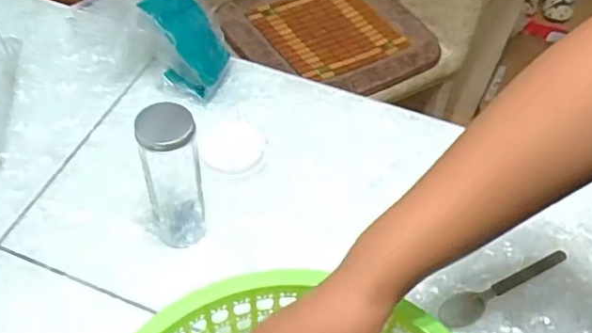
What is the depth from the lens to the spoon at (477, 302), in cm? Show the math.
Opposite edges: (437, 313), (566, 258)
Actual size parallel to the image plane ≈ 14.7 cm
Apparent size = √((566 − 437)² + (313 − 258)²) = 140 px
Focal length ≈ 580 px
Depth = focal length × actual size / apparent size = 580 × 14.7 / 140 = 60.9 cm
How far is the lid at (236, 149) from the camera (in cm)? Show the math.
Opposite edges: (199, 149), (265, 149)
Actual size parallel to the image plane ≈ 8.0 cm
Apparent size = 265 − 199 = 66 px
Depth = focal length × actual size / apparent size = 580 × 8.0 / 66 = 70.3 cm
